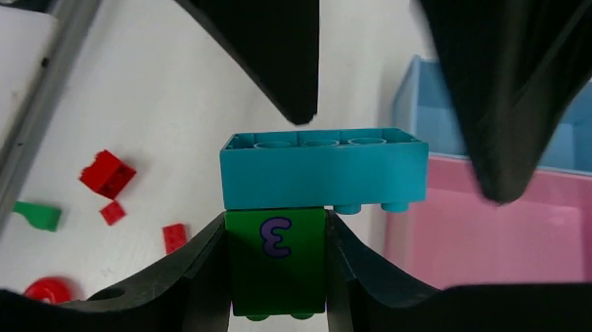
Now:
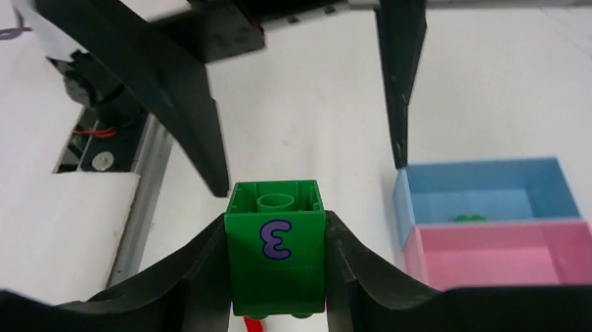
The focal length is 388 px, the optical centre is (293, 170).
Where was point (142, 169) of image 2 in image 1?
[66, 12]
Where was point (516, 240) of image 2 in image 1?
[544, 193]
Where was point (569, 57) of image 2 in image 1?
out of view
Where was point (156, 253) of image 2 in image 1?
[67, 128]
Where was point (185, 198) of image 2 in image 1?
[115, 61]
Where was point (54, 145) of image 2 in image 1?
out of view
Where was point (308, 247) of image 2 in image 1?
moved
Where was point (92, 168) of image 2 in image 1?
out of view
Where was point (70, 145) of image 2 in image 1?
out of view
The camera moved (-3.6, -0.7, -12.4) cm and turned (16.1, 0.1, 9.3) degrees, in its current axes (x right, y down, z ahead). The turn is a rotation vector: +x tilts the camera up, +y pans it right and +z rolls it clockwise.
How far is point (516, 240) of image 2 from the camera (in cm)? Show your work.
In image 1: (544, 193)
Lens distortion: small
Corrected for the turn = (544, 193) rotated by (-16.1, -0.1, -9.3) degrees = (563, 263)
Disparity in x = 563 − 516 = 47 px
Pixels from centre = 563 − 293 = 270 px
Depth = (focal length × move right − pixels from centre × move ahead) ÷ disparity = (388 × (-3.6) − 270 × (-12.4)) ÷ 47 = (-1396.8 − (-3348)) ÷ 47 = 1951.2 ÷ 47 = 41.5 cm
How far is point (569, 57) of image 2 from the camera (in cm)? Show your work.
In image 1: out of view, so can't triangulate
Depth by eye ≈ 57.7 cm
